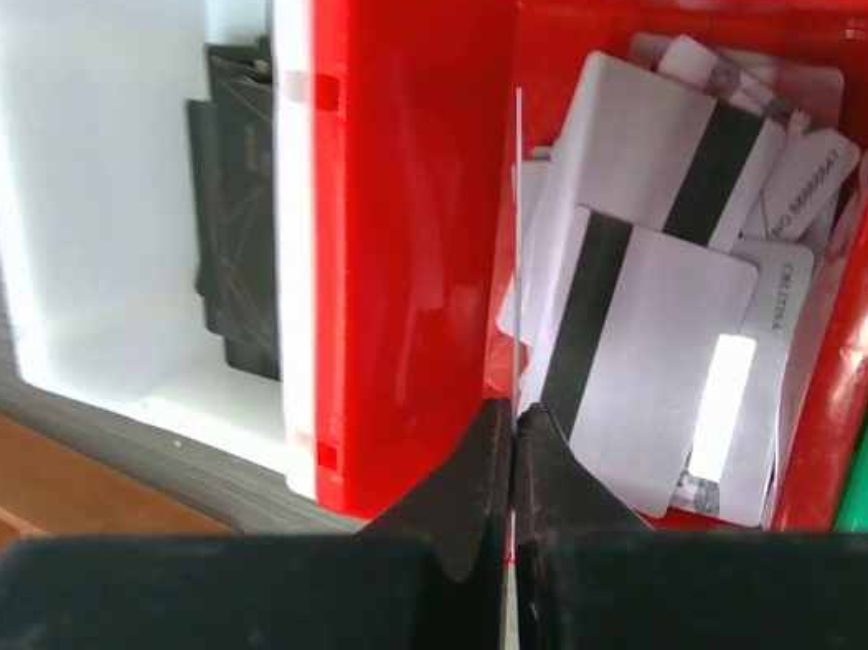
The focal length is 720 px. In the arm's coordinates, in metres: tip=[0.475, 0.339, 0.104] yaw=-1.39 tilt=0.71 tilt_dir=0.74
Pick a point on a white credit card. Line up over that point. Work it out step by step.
White credit card: pixel (654, 294)
Spot straight below the gripper: (607, 335)
Gap right in the image ≈ 0.014 m
Gap up in the image ≈ 0.014 m
Image right, in the arm's axes = (cos(yaw), sin(yaw)) = (cos(-1.39), sin(-1.39)) = (0.180, -0.984)
Image up, in the arm's axes = (-sin(yaw), cos(yaw)) = (0.984, 0.180)
Move = gap right × image right + gap up × image up = 0.014 × (0.180, -0.984) + 0.014 × (0.984, 0.180) = (0.016, -0.011) m
Goal = tip + move = (0.475, 0.339) + (0.016, -0.011) = (0.491, 0.328) m
Length of the move = √(0.016² + (-0.011)²) = 0.019 m
Lined up already (within 0.02 m)? 0.019 < 0.02, so yes
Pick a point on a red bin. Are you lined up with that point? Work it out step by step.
Red bin: pixel (469, 10)
Spot straight below the gripper: (607, 335)
Gap right in the image ≈ -0.028 m
Gap up in the image ≈ 0.084 m
Image right, in the arm's axes = (cos(yaw), sin(yaw)) = (cos(-1.39), sin(-1.39)) = (0.180, -0.984)
Image up, in the arm's axes = (-sin(yaw), cos(yaw)) = (0.984, 0.180)
Move = gap right × image right + gap up × image up = -0.028 × (0.180, -0.984) + 0.084 × (0.984, 0.180) = (0.078, 0.043) m
Goal = tip + move = (0.475, 0.339) + (0.078, 0.043) = (0.553, 0.382) m
Length of the move = √(0.078² + 0.043²) = 0.089 m
Lined up (within 0.02 m)? 0.089 ≥ 0.02, so no
